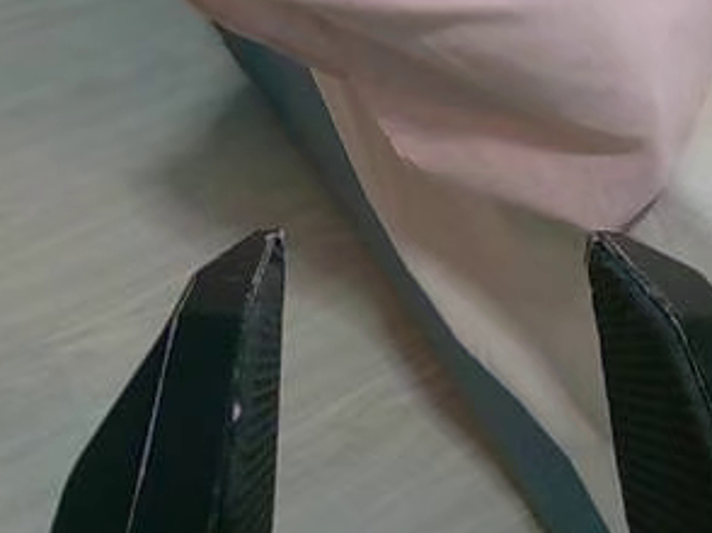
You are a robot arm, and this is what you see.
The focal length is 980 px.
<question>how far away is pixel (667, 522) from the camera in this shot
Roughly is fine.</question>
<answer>Along the camera's viewing axis, pixel (667, 522) is 8 centimetres out.</answer>
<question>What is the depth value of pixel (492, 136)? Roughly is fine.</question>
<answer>Measured from the camera, pixel (492, 136) is 48 centimetres away.</answer>
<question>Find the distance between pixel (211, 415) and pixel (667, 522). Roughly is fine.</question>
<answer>Measured point to point, pixel (211, 415) and pixel (667, 522) are 4 centimetres apart.</answer>
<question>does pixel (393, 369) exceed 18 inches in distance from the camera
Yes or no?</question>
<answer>Yes.</answer>
